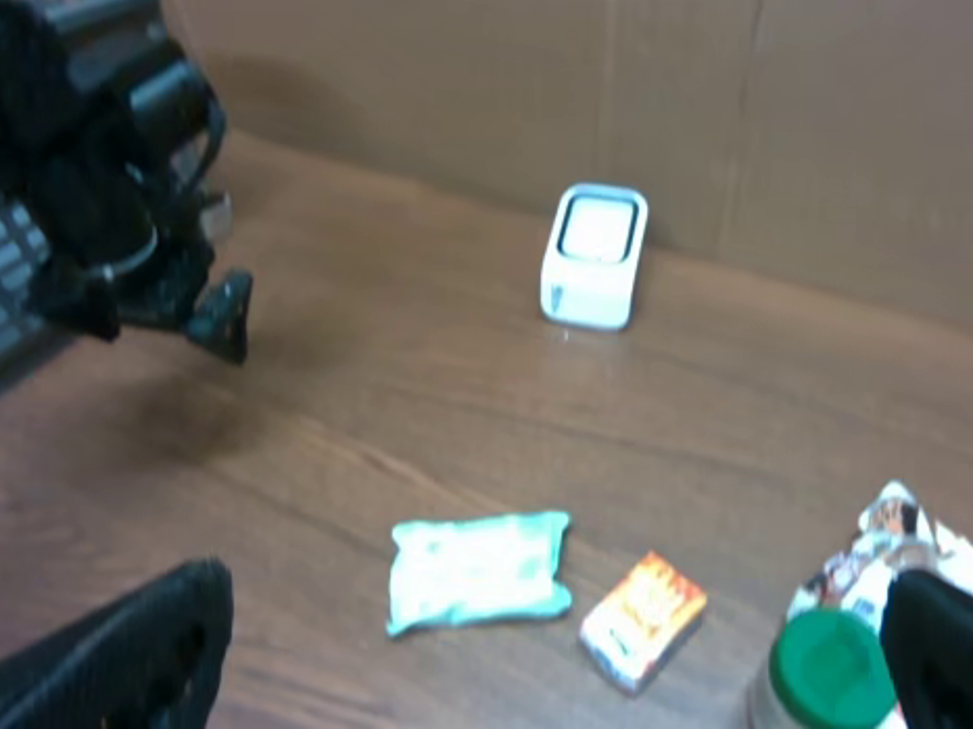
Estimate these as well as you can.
Would the teal packet make it through a 5cm-wide passage?
No.
Tell me the distance between the camera and the teal packet. (in cm) Round it. Answer in a sentence.
The estimated depth of the teal packet from the camera is 48cm.
Determine whether the white rounded scanner is wider than 6cm.
Yes.
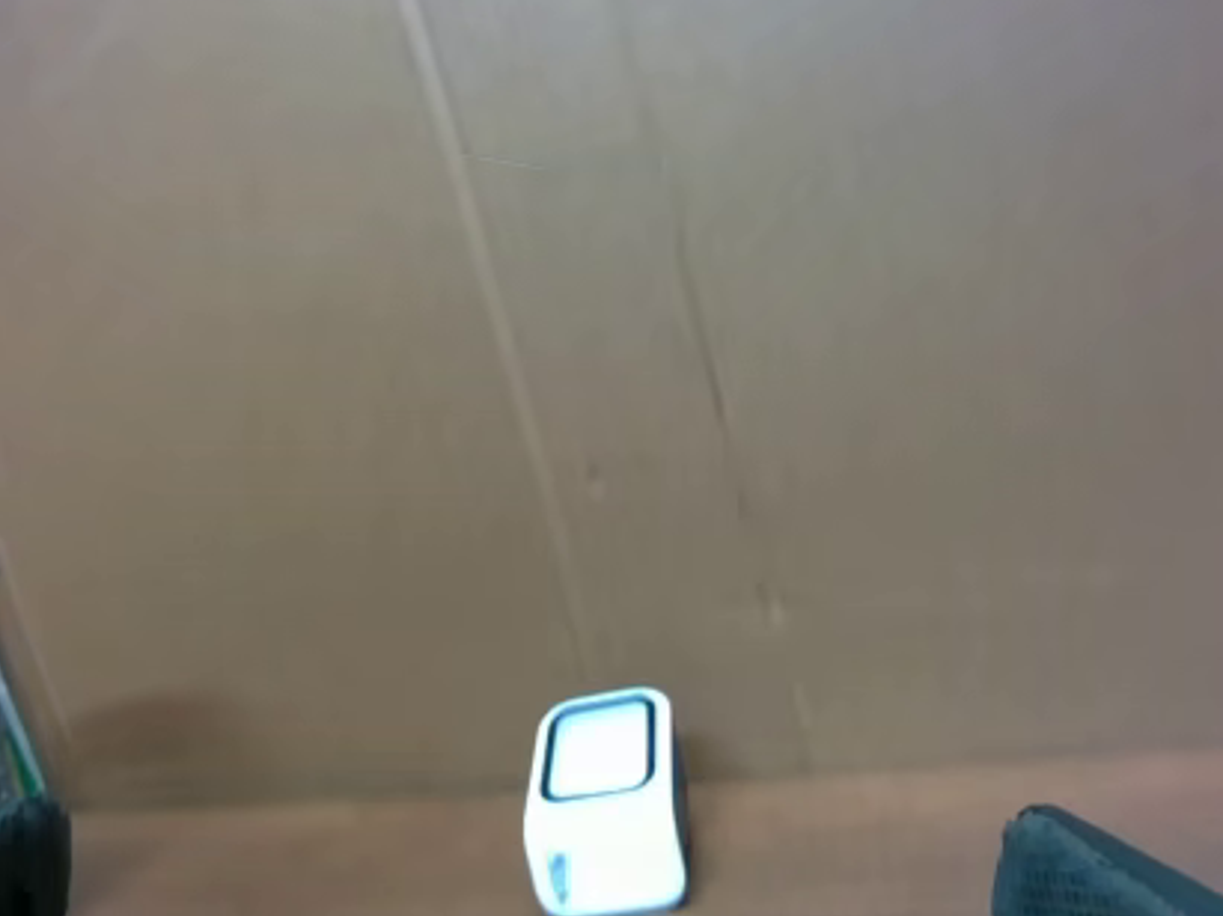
Tell me the distance between the camera and the white rounded scanner. (in cm) Round it. Answer in a sentence.
The estimated depth of the white rounded scanner from the camera is 55cm.
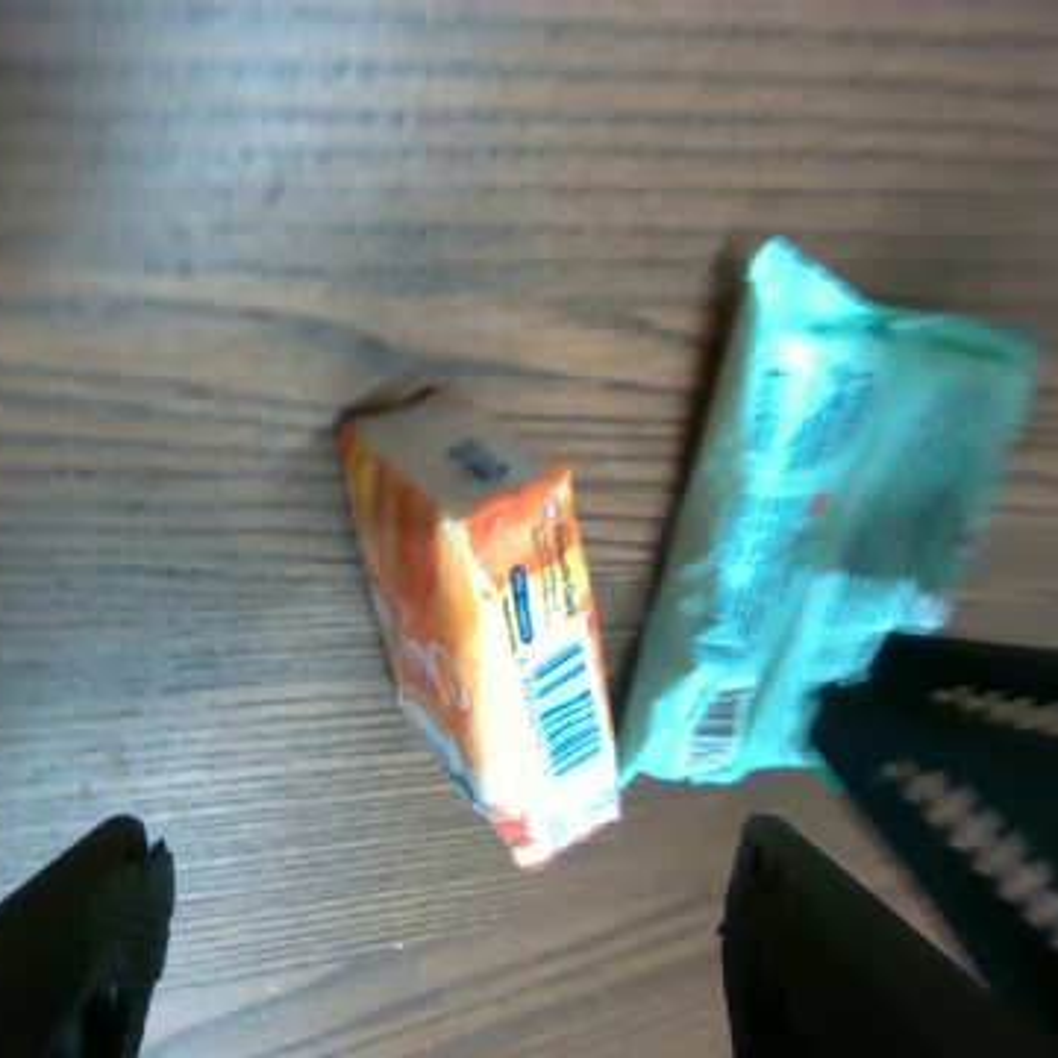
Tell me the distance between the camera and the orange packet seen at <462, 504>. (in cm) Round it. Answer in a sentence.
The estimated depth of the orange packet seen at <462, 504> from the camera is 14cm.
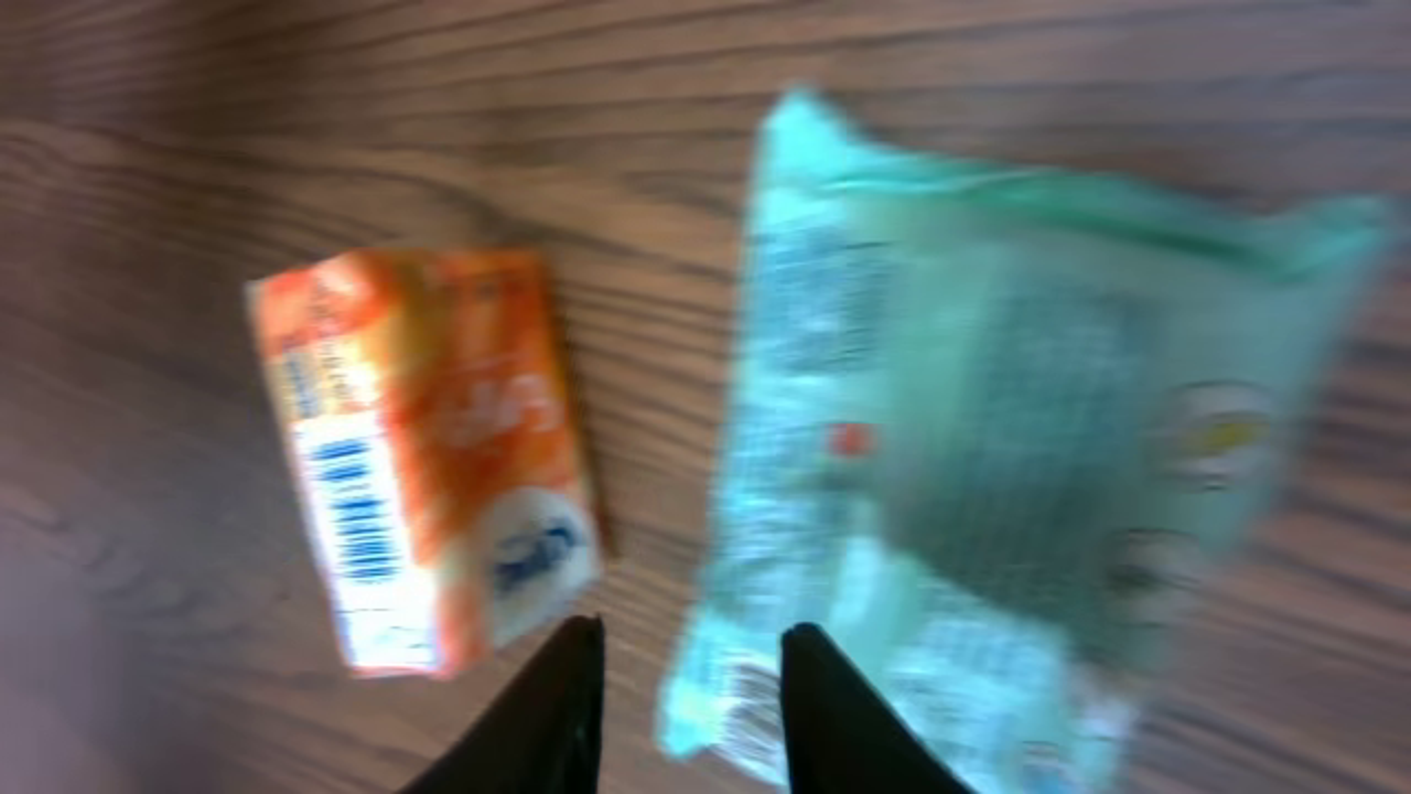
Tell me the distance between the camera and the orange snack packet seen at <404, 334>. (in cm) Round it. Answer in a sentence.
The estimated depth of the orange snack packet seen at <404, 334> from the camera is 12cm.
